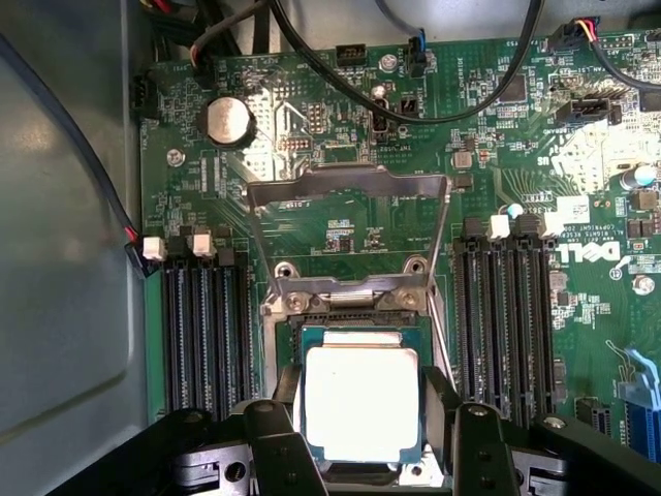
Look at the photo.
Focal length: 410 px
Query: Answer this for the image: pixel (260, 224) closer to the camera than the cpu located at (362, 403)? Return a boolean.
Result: false
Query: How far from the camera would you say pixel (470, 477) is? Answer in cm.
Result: 7.4
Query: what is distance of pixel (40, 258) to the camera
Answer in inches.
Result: 4.8
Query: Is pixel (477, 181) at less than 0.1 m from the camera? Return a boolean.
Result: false
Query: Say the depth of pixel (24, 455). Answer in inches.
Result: 4.5
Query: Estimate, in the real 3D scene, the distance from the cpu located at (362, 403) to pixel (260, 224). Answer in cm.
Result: 8.5
